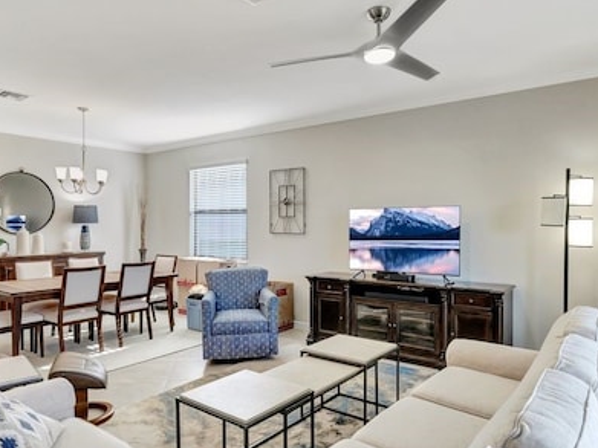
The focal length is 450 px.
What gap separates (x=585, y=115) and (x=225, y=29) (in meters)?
3.07

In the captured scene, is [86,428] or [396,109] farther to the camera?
[396,109]

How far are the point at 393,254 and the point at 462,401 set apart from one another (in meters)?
2.48

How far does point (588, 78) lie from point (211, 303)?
3.86 metres

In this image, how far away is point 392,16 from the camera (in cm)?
277

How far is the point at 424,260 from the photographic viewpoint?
444cm

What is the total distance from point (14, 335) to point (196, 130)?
130 inches

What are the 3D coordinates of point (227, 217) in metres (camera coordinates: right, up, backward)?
(-1.05, 0.08, -6.47)

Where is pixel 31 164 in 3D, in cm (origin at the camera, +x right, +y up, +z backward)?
(-365, 80, -599)

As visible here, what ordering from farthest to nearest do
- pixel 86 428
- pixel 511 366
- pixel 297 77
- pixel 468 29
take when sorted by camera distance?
pixel 297 77 → pixel 468 29 → pixel 511 366 → pixel 86 428

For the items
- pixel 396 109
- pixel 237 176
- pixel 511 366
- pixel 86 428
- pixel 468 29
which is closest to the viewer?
pixel 86 428

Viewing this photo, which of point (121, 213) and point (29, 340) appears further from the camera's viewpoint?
point (121, 213)

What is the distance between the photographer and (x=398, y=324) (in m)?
4.31

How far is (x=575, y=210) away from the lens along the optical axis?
3.92m

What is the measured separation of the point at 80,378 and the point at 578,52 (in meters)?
4.14

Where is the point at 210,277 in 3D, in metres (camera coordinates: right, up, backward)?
(-0.92, -0.56, -4.54)

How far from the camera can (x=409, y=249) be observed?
178 inches

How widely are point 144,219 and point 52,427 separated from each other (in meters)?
6.04

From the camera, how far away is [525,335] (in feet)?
13.6

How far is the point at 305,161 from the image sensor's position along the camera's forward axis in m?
5.56

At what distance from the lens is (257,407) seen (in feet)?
6.81

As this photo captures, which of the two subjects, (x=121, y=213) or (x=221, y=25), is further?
(x=121, y=213)

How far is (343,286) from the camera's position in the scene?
4663 mm
